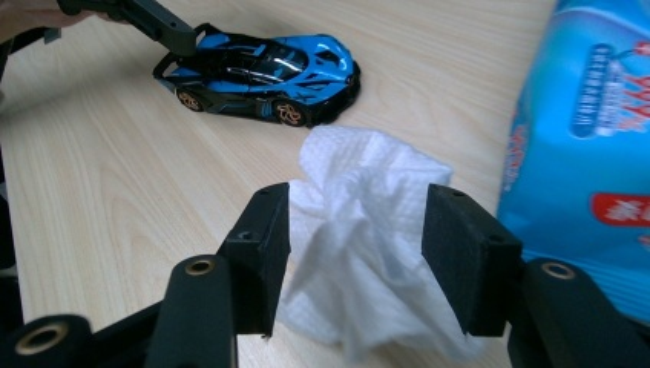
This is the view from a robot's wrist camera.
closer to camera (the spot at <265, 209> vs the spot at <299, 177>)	The spot at <265, 209>.
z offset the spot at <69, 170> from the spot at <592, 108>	15.6 cm.
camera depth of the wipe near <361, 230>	10.0 cm.
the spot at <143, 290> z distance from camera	17.4 cm.
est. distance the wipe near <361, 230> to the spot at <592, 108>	7.6 cm.
